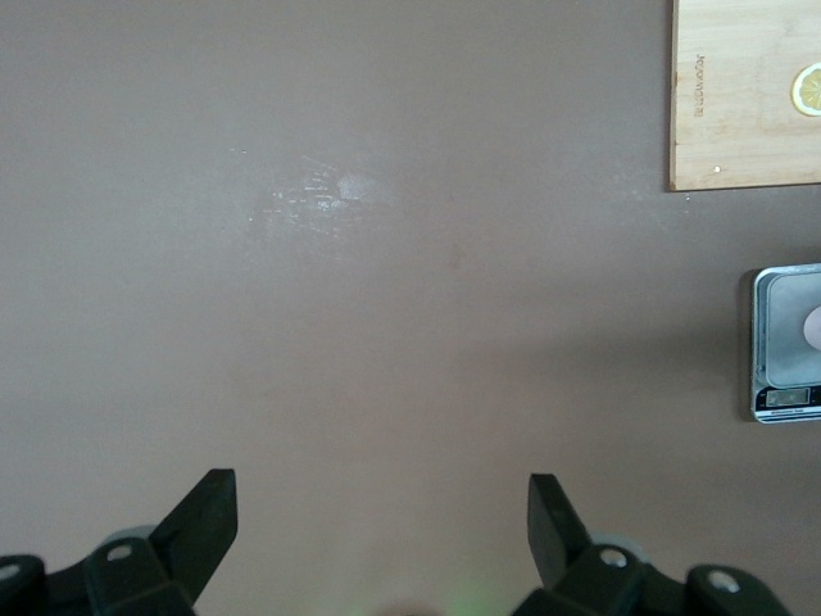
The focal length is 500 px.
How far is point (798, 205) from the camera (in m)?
0.62
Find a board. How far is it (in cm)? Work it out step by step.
Pixel: (739, 134)
Opposite edges: (671, 94), (790, 94)
Apparent span = 790 − 671 = 119 px
Actual span ≈ 14.0 cm
Distance = focal length × actual span ÷ apparent span = 500 × 14.0 ÷ 119 = 58.8 cm
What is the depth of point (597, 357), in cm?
65.0
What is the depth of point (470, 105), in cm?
60.3
